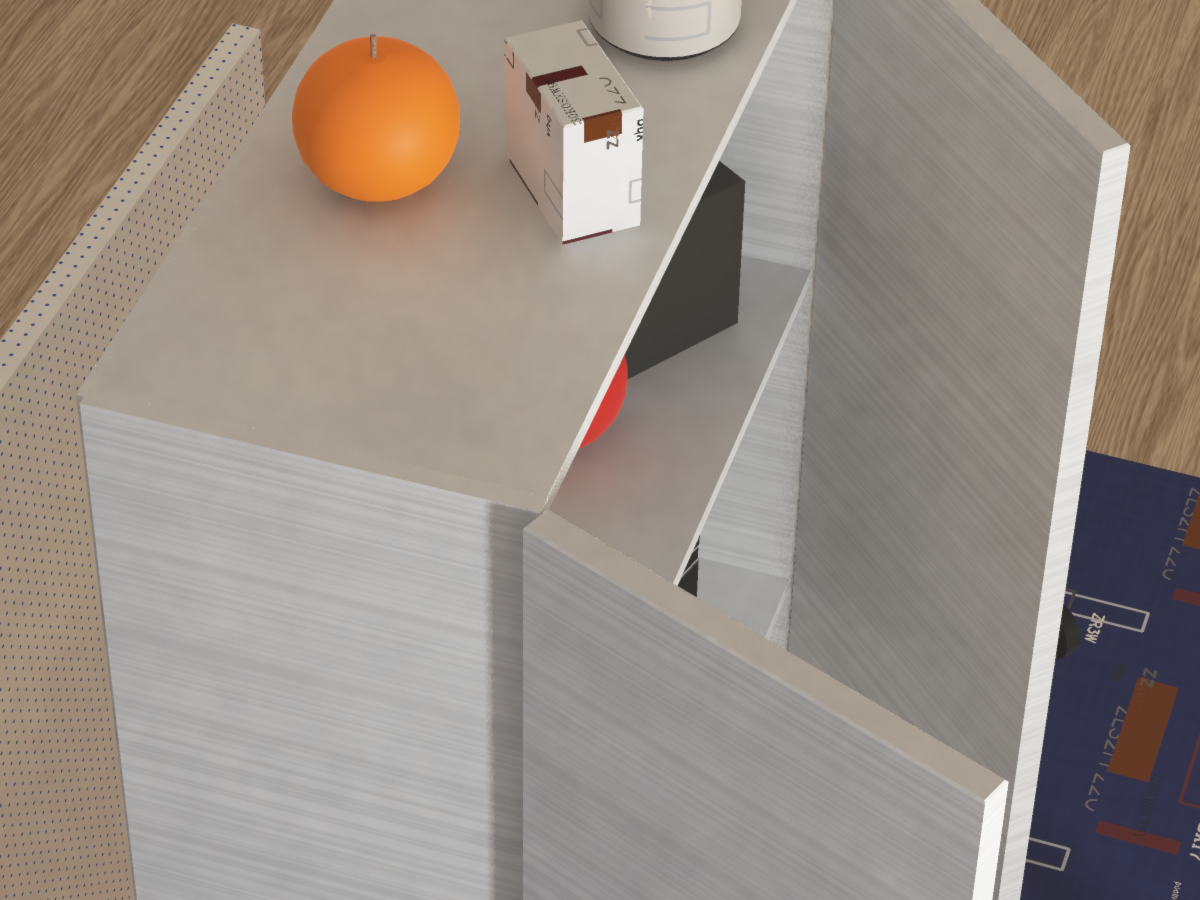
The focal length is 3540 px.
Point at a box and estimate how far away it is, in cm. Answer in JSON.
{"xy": [573, 131], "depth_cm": 138.8}
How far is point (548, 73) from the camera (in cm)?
140.9
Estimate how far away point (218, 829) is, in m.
1.499
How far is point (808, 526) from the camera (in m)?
1.865
